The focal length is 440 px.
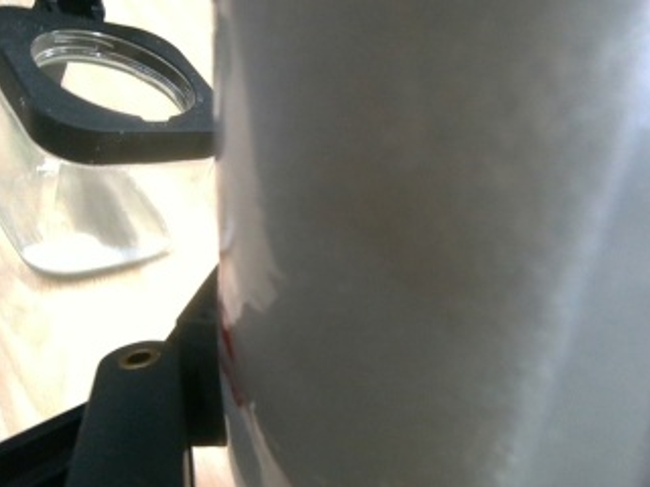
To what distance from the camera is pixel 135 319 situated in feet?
0.657

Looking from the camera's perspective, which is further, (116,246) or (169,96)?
(116,246)

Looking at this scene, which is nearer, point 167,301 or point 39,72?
point 39,72

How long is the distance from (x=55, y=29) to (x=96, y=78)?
0.068 feet

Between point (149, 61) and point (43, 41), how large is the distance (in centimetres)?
3.9

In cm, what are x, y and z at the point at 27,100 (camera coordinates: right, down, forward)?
(-9.5, -4.6, 14.4)

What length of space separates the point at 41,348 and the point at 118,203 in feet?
0.289

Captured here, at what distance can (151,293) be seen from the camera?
0.697 feet

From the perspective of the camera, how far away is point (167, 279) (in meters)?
0.222

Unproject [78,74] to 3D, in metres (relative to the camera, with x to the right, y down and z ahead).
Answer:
(-0.095, -0.066, 0.174)

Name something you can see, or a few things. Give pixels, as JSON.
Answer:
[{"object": "bag", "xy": [441, 244]}]

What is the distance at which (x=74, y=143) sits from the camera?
0.481 ft

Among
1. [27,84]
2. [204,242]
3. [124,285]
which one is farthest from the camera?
[204,242]

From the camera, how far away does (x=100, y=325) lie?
19.1cm

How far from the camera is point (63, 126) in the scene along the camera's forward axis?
0.142 metres

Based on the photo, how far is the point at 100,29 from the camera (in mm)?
187

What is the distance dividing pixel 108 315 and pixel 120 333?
0.033 ft

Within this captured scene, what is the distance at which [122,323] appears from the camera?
0.196 m
